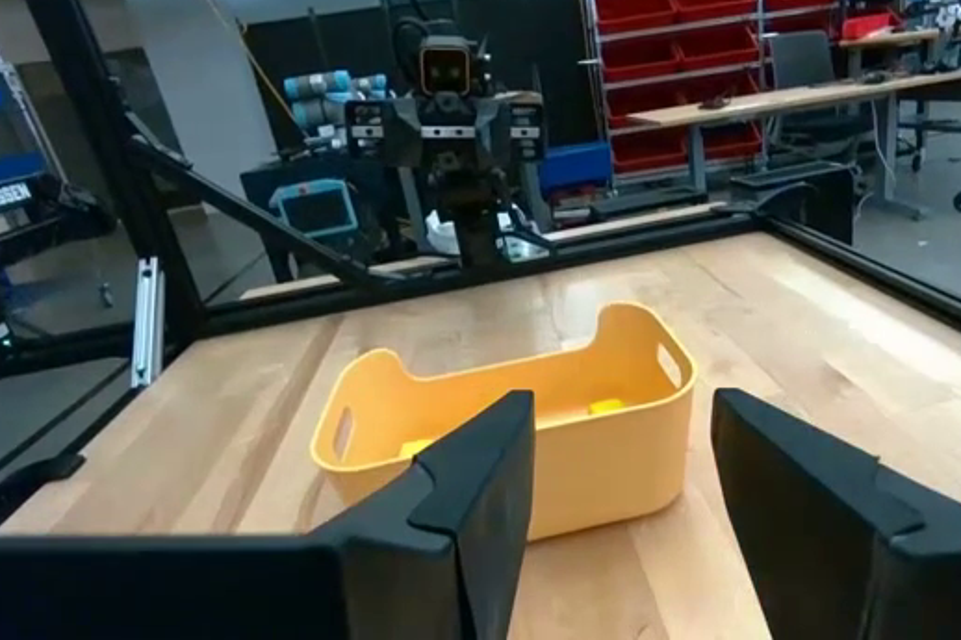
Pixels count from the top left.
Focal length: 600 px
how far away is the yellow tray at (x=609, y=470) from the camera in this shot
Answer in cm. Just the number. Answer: 29.9
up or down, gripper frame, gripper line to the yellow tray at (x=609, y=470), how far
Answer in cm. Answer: down: 12.5
